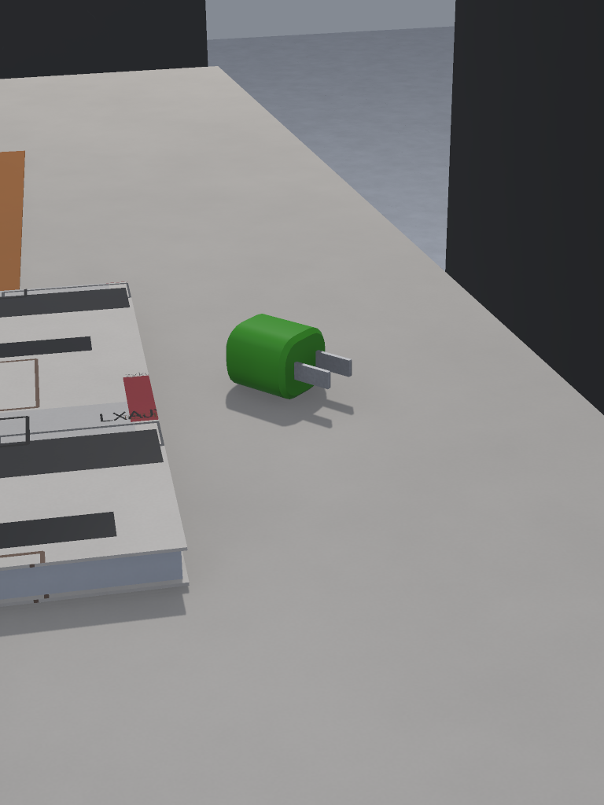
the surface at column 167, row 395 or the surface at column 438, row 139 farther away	the surface at column 438, row 139
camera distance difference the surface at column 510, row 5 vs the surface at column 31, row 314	46 cm
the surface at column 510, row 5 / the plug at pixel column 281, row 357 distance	60 cm
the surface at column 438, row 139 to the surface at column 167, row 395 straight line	324 cm
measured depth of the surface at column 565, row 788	28 cm
